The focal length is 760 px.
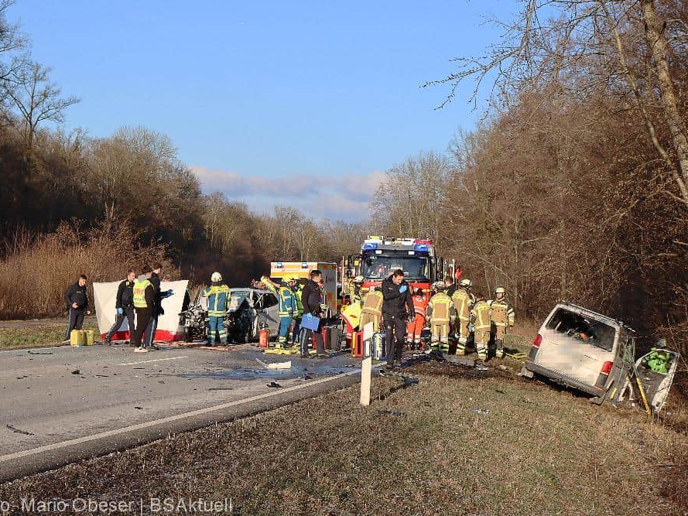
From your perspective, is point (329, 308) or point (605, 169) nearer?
point (605, 169)

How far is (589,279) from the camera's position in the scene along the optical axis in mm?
19051

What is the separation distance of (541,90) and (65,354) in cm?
1137

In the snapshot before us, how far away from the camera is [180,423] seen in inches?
366

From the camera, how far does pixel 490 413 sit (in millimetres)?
11301

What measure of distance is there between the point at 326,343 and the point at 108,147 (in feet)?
146

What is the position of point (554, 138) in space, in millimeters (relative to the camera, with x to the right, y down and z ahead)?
(7339, -4155, 26432)

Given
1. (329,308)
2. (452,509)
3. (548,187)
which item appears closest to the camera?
(452,509)

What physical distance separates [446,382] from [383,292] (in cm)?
277

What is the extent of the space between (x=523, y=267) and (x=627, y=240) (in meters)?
20.6

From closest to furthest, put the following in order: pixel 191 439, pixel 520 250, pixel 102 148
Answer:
pixel 191 439, pixel 520 250, pixel 102 148

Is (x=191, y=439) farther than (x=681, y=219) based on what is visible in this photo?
No

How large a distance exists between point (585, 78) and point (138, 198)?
50.4 metres

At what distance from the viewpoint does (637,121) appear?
16583 mm

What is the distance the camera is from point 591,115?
1652 cm

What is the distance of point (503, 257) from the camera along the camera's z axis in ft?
132

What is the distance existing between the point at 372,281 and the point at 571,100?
12.0 m

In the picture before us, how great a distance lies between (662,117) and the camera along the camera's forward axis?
1324 centimetres

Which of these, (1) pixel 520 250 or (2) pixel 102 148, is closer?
(1) pixel 520 250

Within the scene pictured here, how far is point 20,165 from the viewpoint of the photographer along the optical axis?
47.5 m

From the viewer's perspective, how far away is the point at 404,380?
14077 millimetres

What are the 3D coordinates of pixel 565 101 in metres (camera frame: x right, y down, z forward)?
(3.63, -2.56, 12.42)

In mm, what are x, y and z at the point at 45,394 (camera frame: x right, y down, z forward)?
(-4363, 2001, 11030)
